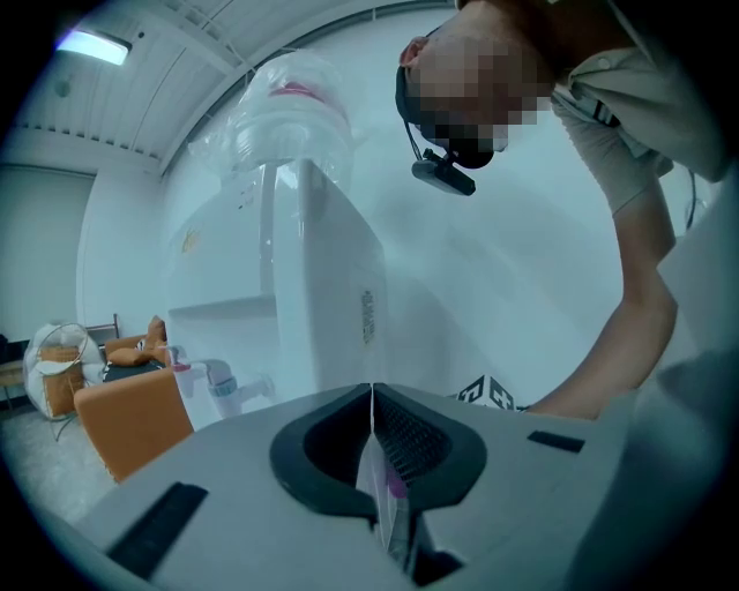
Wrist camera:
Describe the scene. A dark-jawed gripper points into a white-walled room, next to a white dispenser topped with a plastic-wrapped bottle. A person with a blurred face, wearing a cap and a head-mounted device, leans in from the upper right. Orange and tan furniture stands in the background on the left.
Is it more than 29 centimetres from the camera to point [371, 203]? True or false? true
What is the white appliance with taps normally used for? It is normally used for dispensing drinking water.
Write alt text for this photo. A fisheye view from a gripper shows a white water dispenser beside a person leaning over with a head-mounted device.
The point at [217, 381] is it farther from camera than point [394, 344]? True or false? false
